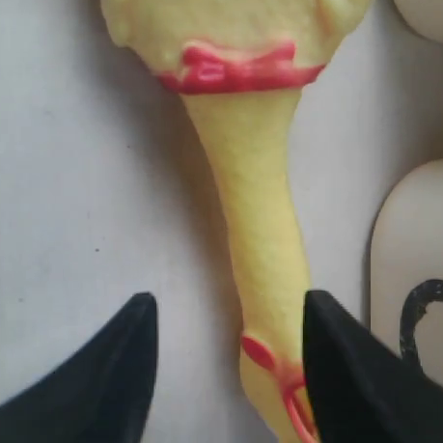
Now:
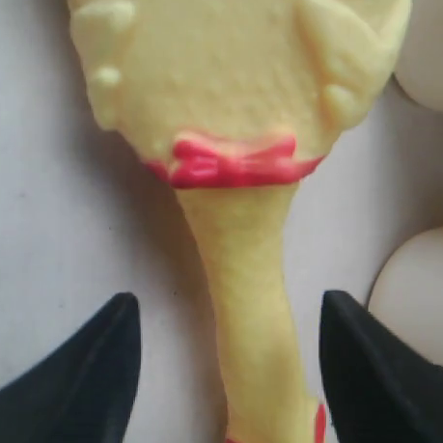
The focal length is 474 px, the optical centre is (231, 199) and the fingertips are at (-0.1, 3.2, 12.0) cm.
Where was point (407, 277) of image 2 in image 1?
[410, 207]
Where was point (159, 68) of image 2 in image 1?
out of view
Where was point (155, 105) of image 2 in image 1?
[164, 15]
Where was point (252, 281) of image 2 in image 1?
[257, 186]
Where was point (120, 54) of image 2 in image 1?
out of view
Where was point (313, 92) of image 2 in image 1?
out of view
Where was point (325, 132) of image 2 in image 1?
[324, 39]
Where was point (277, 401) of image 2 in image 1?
[285, 298]
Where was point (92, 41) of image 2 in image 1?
out of view
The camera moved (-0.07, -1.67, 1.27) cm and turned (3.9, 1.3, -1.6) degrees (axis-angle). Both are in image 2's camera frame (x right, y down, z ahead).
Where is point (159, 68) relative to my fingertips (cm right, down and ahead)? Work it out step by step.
Same point in image 1: out of view, so can't triangulate
Depth by eye ≈ 10.6 cm
Right of the camera = (x - centre x) × depth / focal length = (159 - 231) × 10.6 / 474 = -1.6 cm
Down from the camera = (y - centre y) × depth / focal length = (68 - 199) × 10.6 / 474 = -2.9 cm
Offset = (right, down, depth) - fingertips = (-1.6, -2.9, 10.6) - (-0.1, 3.2, 12.0) = (-1.5, -6.1, -1.4) cm
If I closed now, would that point be between the fingertips? no
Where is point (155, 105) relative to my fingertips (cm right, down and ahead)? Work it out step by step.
Same point in image 1: (164, 15)
Lens distortion: small
With the camera's turn undone = (164, 15) rotated by (-3.9, -1.3, 1.6) degrees = (159, 49)
Disparity in y = 49 - 105 = -56 px
Pixels from centre = 49 - 199 = -150 px
Depth = (focal length × move down - pixels from centre × move ahead) / disparity = (474 × (-1.67) - (-150) × 1.27) / (-56) = (-791.58 - (-190.5)) / (-56) = -601.08 / (-56) = 10.7 cm
Right of the camera = (x - centre x) × depth / focal length = (155 - 231) × 10.7 / 474 = -1.7 cm
Down from the camera = (y - centre y) × depth / focal length = (105 - 199) × 10.7 / 474 = -2.1 cm
Offset = (right, down, depth) - fingertips = (-1.7, -2.1, 10.7) - (-0.1, 3.2, 12.0) = (-1.6, -5.3, -1.3) cm
If I closed now, would that point be between the fingertips? no
